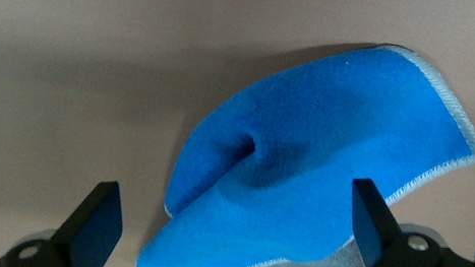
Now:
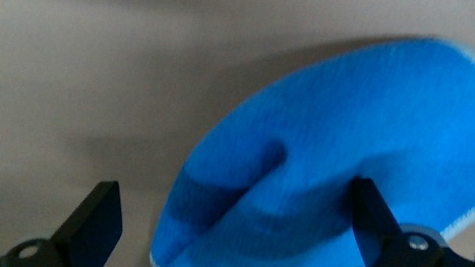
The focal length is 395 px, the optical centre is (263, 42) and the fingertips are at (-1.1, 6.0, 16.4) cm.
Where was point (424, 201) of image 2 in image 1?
[379, 171]
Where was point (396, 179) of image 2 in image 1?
[355, 156]
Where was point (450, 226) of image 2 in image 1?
[400, 190]
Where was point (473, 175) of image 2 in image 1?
[420, 150]
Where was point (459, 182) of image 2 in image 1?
[408, 156]
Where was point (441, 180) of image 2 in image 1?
[394, 154]
